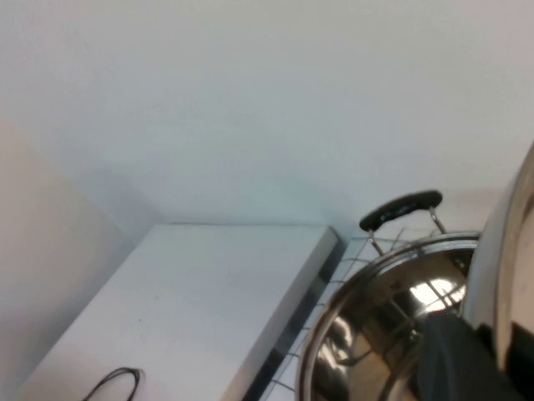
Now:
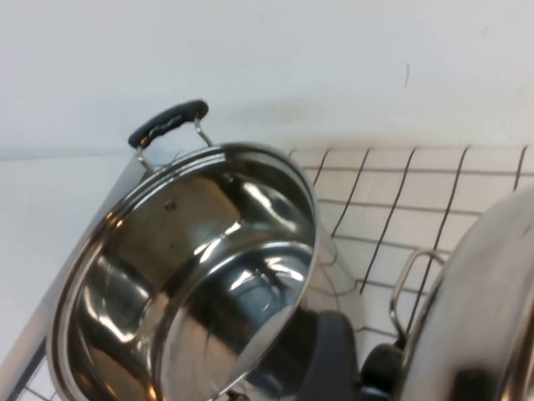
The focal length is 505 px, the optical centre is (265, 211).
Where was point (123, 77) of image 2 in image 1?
[338, 160]
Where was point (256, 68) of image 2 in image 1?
[483, 155]
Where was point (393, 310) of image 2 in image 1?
out of view
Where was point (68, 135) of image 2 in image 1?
[269, 206]
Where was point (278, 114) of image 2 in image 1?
[498, 198]
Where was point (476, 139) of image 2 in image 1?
out of view
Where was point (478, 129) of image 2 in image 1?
out of view
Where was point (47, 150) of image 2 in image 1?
[246, 218]
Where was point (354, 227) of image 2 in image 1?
out of view
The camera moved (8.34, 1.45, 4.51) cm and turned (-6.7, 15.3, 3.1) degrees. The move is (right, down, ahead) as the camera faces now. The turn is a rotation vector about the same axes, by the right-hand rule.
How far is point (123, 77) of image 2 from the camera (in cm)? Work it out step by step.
Same point in image 1: (338, 160)
Lens distortion: small
Corrected for the turn = (338, 160) rotated by (6.7, -15.3, -3.1) degrees = (198, 99)
Parallax in x = 198 - 123 = 75 px
Pixels from centre = 198 - 265 = -67 px
Depth = (focal length * move right - pixels from centre * move ahead) / parallax = (505 * 8.34 - (-67) * 4.51) / 75 = (4211.7 - (-302.17)) / 75 = 4513.87 / 75 = 60.2 cm
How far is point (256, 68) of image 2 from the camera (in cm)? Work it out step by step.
Same point in image 1: (483, 155)
Lens distortion: small
Corrected for the turn = (483, 155) rotated by (6.7, -15.3, -3.1) degrees = (334, 93)
Parallax in x = 334 - 256 = 78 px
Pixels from centre = 334 - 265 = 69 px
Depth = (focal length * move right - pixels from centre * move ahead) / parallax = (505 * 8.34 - 69 * 4.51) / 78 = (4211.7 - 311.19) / 78 = 3900.51 / 78 = 50.0 cm
